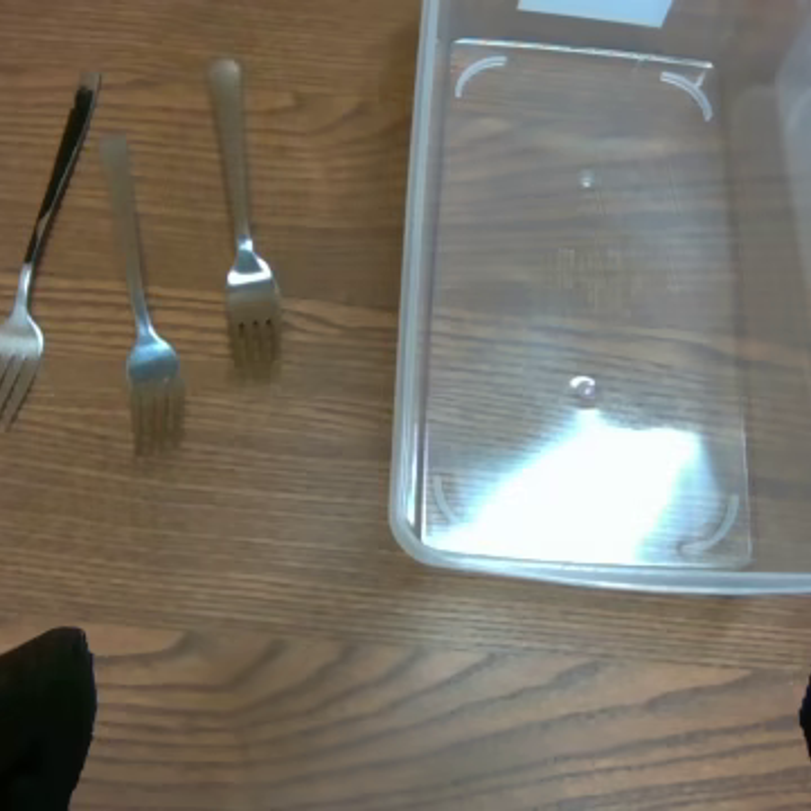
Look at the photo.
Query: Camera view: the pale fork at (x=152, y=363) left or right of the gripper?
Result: Left
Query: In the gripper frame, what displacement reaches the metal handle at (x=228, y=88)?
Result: 0.122m to the left / 0.053m up / 0.360m forward
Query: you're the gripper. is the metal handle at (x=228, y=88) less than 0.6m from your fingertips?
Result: Yes
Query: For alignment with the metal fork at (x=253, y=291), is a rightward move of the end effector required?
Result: No
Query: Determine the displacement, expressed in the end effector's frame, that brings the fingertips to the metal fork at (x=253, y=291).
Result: 0.098m to the left / 0.035m down / 0.276m forward
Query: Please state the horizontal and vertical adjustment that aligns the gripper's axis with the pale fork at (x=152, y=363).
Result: 0.143m to the left / 0.062m down
